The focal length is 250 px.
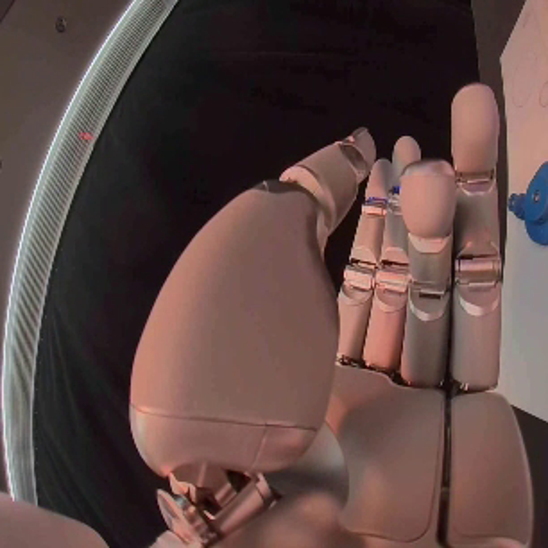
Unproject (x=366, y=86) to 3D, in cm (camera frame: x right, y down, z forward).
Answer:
(27.8, -46.4, 62.7)

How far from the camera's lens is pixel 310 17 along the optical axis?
0.748 meters

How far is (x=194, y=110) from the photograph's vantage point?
0.847 m

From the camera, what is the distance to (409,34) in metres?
0.599

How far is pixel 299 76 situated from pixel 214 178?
0.403m

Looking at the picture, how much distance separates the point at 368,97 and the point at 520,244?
619 mm

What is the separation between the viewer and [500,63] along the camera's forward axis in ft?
0.625

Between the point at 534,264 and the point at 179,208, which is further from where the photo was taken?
the point at 179,208

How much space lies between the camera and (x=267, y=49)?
30.88 inches

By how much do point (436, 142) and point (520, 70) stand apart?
0.428m

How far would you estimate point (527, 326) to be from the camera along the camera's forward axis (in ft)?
0.459

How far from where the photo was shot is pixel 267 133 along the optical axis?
2.348 feet

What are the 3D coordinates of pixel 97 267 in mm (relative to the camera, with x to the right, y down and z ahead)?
(-730, 7, 889)

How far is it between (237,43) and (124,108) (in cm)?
65.9

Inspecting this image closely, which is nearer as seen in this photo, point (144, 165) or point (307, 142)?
point (307, 142)

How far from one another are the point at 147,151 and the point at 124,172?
0.456ft

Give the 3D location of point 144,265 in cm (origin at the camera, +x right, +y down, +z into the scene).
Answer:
(-45.3, -1.0, 80.3)

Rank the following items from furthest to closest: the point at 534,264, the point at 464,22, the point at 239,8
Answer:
the point at 239,8, the point at 464,22, the point at 534,264

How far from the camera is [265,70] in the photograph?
2.510ft

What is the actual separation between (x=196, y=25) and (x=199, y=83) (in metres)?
0.428

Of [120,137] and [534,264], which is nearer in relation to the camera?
[534,264]

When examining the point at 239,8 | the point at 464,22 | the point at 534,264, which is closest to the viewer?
the point at 534,264

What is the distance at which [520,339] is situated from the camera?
0.148 m
